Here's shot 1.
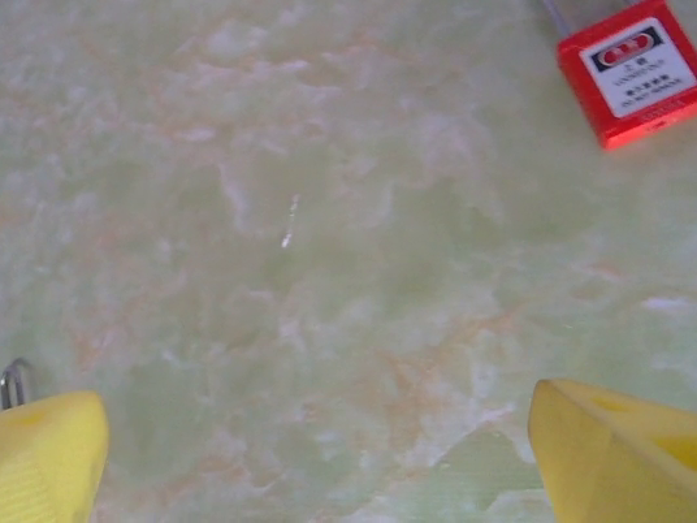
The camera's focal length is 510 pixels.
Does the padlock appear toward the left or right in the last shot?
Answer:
Right.
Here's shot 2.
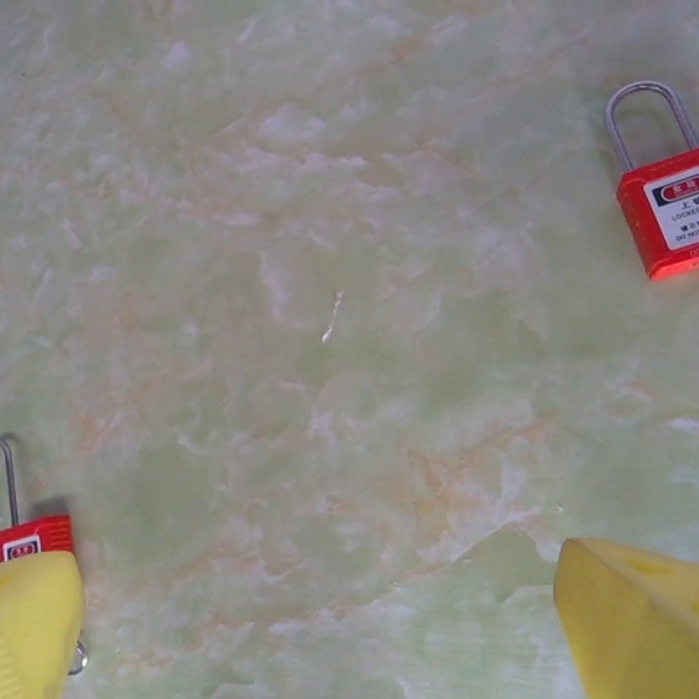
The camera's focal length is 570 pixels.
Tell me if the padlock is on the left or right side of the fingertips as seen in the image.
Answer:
Right.
